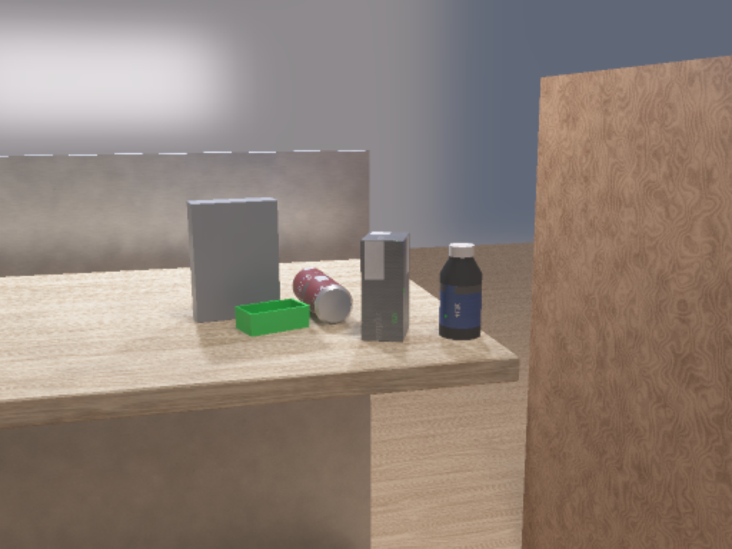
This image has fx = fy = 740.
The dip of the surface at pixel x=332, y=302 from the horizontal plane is 90 degrees.
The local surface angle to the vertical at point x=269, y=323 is 0 degrees.
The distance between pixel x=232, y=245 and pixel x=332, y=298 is 151 mm.
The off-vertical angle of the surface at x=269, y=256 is 0 degrees.
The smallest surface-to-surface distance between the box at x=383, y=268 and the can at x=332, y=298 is 27 mm.
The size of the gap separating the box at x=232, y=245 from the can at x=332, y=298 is 29 mm.
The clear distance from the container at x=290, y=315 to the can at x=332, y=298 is 7 mm.
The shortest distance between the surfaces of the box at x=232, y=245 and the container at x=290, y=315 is 27 mm.
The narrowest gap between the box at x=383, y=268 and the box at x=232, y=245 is 136 mm.
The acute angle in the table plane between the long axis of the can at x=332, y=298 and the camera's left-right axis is 71 degrees.
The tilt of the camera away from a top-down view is 78 degrees.
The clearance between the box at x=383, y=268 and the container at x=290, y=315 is 76 mm.
